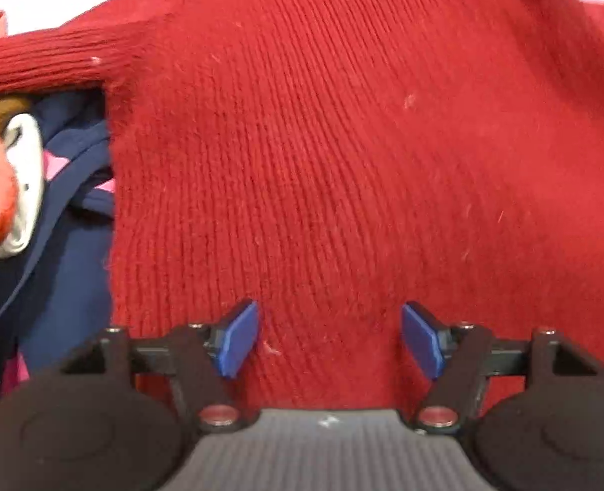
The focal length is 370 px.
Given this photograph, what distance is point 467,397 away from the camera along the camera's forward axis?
6.8 cm

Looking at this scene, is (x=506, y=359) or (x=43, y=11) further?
(x=43, y=11)

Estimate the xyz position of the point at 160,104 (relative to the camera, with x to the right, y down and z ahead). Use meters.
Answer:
(-0.088, -0.084, 0.207)

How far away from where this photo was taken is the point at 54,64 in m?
0.176

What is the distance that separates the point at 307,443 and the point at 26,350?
184mm

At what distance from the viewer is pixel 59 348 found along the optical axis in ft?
0.551

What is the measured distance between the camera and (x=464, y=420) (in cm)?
6.0

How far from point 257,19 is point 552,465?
0.955 ft

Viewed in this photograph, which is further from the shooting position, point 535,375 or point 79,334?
point 79,334

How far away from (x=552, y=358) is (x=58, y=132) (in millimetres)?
268

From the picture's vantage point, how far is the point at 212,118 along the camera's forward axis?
20.5 centimetres

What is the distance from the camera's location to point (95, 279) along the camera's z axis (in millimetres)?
187

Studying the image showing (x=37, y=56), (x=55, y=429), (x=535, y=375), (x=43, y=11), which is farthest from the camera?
(x=43, y=11)

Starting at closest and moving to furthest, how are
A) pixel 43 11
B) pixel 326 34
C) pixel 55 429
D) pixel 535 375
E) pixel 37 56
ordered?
pixel 55 429
pixel 535 375
pixel 37 56
pixel 326 34
pixel 43 11

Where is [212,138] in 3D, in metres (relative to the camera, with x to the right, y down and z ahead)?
(-0.051, -0.060, 0.202)

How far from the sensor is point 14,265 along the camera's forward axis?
0.154m

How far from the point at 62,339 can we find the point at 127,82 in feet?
0.536

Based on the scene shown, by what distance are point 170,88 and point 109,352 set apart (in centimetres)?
17.9

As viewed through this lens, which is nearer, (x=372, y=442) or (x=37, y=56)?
(x=372, y=442)

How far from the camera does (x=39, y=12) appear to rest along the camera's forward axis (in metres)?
0.283

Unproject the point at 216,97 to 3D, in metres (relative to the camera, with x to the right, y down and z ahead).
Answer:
(-0.053, -0.088, 0.209)

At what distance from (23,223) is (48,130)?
71 millimetres

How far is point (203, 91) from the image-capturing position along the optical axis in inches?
8.24
